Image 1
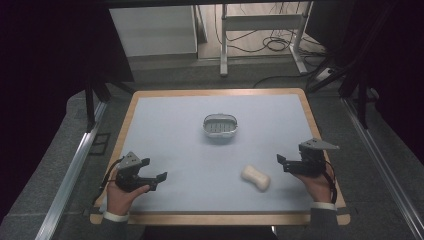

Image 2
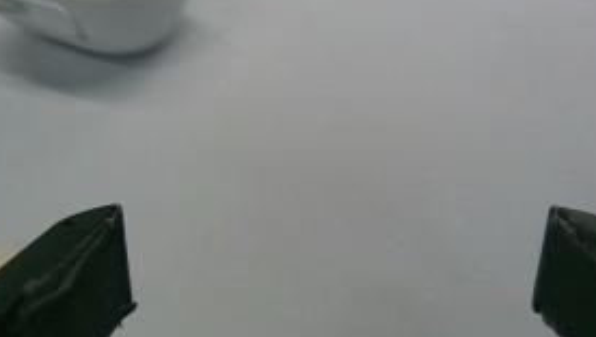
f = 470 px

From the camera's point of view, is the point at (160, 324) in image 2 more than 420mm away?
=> No.
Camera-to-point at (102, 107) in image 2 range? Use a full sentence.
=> The camera is separated from the point at (102, 107) in image 2 by 265mm.
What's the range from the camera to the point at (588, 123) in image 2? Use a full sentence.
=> The range from the camera to the point at (588, 123) in image 2 is 238mm.
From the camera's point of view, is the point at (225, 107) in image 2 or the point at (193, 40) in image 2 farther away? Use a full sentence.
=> Comparing the point at (193, 40) in image 2 with the point at (225, 107) in image 2, the object at greater depth is the point at (193, 40) in image 2.
